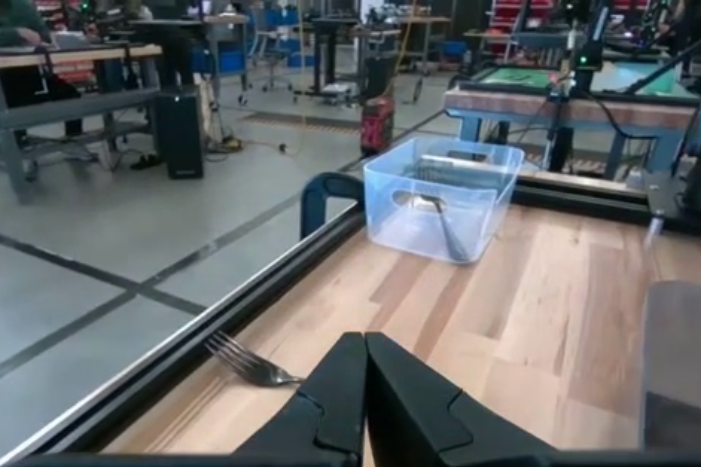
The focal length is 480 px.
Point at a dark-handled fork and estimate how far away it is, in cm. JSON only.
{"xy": [253, 369], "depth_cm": 33.8}
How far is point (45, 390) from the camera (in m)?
1.563
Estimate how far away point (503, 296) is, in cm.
43.7
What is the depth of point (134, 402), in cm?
29.8
